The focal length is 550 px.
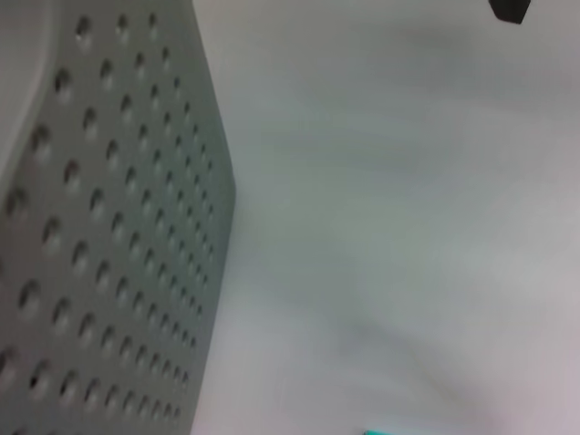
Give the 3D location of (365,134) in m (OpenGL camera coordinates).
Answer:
(0.032, 0.036, -0.238)

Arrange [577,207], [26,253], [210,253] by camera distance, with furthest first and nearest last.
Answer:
[577,207] → [210,253] → [26,253]

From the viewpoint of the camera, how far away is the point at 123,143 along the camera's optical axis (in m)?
0.108

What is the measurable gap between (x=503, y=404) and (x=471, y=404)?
11 mm

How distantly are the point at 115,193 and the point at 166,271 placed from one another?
0.038 m

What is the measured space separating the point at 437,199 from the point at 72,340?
0.534ft

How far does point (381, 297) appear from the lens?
0.689 feet

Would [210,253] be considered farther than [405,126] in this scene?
No

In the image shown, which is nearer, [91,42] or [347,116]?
[91,42]

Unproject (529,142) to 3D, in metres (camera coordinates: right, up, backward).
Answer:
(0.098, 0.031, -0.231)

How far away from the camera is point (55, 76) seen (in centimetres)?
8.1

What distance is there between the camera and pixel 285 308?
211 millimetres

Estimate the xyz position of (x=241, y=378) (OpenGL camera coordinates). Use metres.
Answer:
(-0.018, -0.058, -0.202)

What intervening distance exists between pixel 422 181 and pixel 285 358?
90mm

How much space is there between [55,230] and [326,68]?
18.8 cm

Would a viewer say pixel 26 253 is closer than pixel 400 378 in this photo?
Yes

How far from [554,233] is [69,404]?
0.185 metres

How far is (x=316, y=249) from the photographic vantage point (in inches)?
8.63

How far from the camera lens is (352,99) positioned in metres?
0.245

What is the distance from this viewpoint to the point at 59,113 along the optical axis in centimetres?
8.4

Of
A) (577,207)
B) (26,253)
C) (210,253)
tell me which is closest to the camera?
(26,253)

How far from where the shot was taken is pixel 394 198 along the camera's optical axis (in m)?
0.226

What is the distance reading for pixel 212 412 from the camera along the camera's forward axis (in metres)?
0.198
